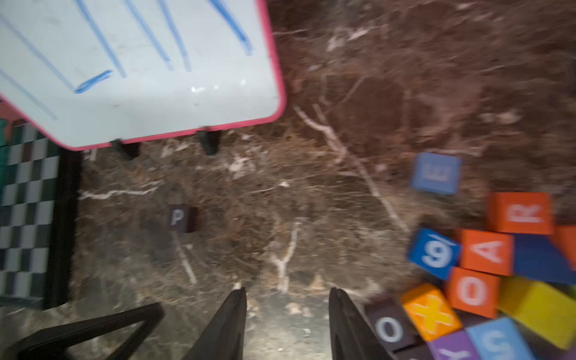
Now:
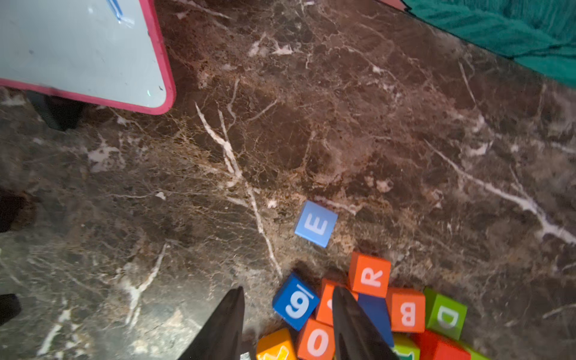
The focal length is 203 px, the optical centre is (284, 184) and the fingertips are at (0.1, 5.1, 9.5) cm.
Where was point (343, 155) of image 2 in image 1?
[447, 101]
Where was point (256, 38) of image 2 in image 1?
[331, 34]
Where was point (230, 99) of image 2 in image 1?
[320, 91]
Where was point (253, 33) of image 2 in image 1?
[328, 31]
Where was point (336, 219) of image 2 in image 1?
[459, 163]
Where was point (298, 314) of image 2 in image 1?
[440, 264]
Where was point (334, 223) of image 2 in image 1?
[458, 167]
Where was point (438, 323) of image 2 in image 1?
out of view
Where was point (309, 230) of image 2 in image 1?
[430, 179]
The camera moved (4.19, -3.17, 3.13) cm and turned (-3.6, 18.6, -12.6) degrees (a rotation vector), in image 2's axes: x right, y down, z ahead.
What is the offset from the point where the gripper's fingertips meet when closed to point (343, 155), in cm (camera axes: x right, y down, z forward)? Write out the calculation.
Match in image 1: (447, 101)
Lens distortion: small
Corrected for the turn = (447, 101) rotated by (3.6, -18.6, 12.6) degrees = (373, 128)
Shift in x = 373 - 343 = 30 px
Pixels from centre = 373 - 284 = 89 px
Depth = (focal length × move right - pixels from centre × move ahead) / shift = (203 × 4.19 - 89 × 3.13) / 30 = (850.57 - 278.57) / 30 = 572 / 30 = 19.1 cm
Right of the camera = (x - centre x) × depth / focal length = (343 - 284) × 19.1 / 203 = 5.6 cm
Down from the camera = (y - centre y) × depth / focal length = (155 - 184) × 19.1 / 203 = -2.7 cm
Offset = (right, down, depth) - fingertips = (5.6, -2.7, 19.1) - (0.1, 5.1, 9.5) = (5.5, -7.8, 9.6) cm
If I closed now, would that point be between the fingertips? no
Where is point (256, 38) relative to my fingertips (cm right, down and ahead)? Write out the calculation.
Match in image 1: (331, 34)
Lens distortion: small
Corrected for the turn = (331, 34) rotated by (3.6, -18.6, 12.6) degrees = (298, 28)
Shift in x = 298 - 256 = 42 px
Pixels from centre = 298 - 284 = 14 px
Depth = (focal length × move right - pixels from centre × move ahead) / shift = (203 × 4.19 - 14 × 3.13) / 42 = (850.57 - 43.82) / 42 = 806.75 / 42 = 19.2 cm
Right of the camera ≈ -2.7 cm
Down from the camera ≈ -13.0 cm
Offset = (right, down, depth) - fingertips = (-2.7, -13.0, 19.2) - (0.1, 5.1, 9.5) = (-2.8, -18.1, 9.7) cm
If I closed now, would that point be between the fingertips? no
